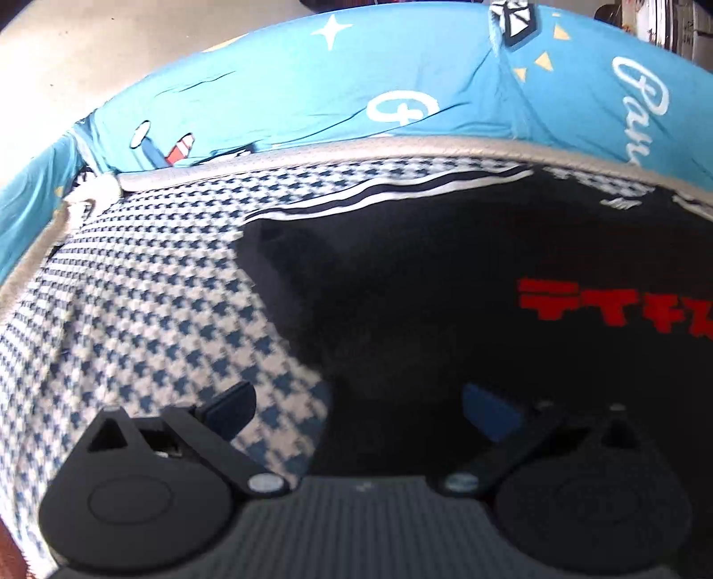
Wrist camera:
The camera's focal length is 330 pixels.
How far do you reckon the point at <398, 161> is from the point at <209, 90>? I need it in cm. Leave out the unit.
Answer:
28.4
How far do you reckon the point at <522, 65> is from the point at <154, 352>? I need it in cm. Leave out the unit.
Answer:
43.0
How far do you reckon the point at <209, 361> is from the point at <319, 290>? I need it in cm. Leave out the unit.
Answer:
8.8
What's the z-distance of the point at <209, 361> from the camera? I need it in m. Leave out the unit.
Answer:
0.203
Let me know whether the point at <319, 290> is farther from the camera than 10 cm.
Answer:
yes
